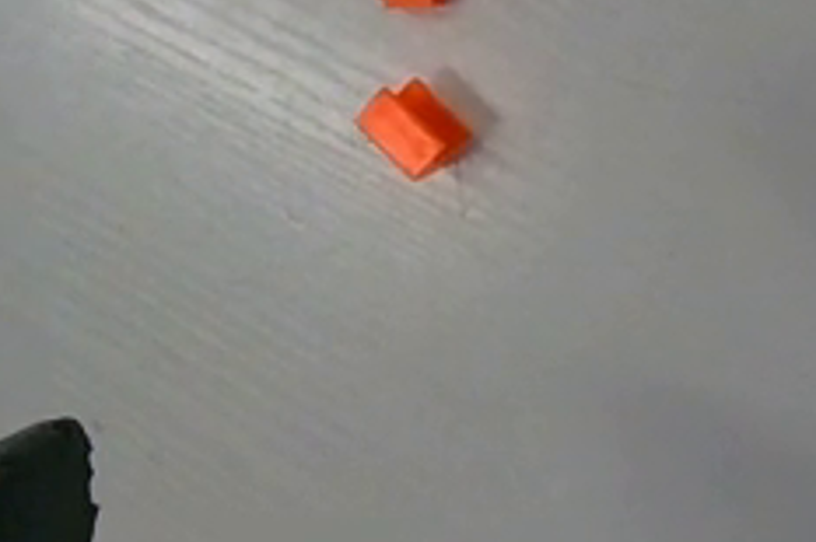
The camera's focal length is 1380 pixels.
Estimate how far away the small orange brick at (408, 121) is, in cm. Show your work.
Physical size: about 1.8 cm
Opposite edges: (379, 92), (449, 161)
Apparent size = sqrt((449 - 379)^2 + (161 - 92)^2) = 98 px
Depth = focal length * physical size / apparent size = 1380 * 1.8 / 98 = 25.3 cm
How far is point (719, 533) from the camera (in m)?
0.267
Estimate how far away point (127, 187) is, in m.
0.287
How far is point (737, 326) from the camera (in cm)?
25.6
